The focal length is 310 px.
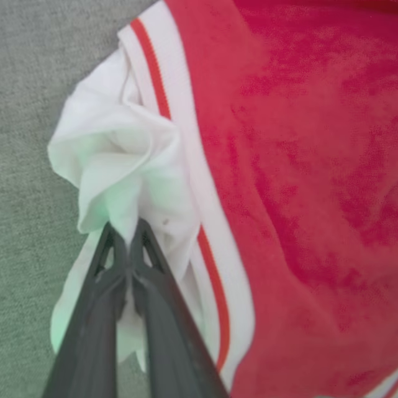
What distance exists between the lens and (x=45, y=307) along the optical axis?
0.391ft

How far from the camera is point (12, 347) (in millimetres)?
116

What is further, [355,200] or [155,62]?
[355,200]

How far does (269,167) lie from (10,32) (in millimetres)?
127

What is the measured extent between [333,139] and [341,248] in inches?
2.04

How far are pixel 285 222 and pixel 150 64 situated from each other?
9.4 centimetres

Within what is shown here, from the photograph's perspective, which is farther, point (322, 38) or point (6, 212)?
point (322, 38)

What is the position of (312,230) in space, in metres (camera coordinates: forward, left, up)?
(0.159, -0.051, -0.015)

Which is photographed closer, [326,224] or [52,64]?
[52,64]

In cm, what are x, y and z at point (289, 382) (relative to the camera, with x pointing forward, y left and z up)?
(17.1, -4.5, -9.3)

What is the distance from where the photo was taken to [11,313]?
0.115 metres

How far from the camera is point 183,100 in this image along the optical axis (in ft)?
0.415

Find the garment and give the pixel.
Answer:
[118,153]

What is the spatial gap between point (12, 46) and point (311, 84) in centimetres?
13.5

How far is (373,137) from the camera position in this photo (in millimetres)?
167

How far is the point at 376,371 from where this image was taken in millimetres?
185

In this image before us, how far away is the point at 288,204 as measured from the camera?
0.507 feet

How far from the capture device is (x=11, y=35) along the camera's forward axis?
10.8 centimetres
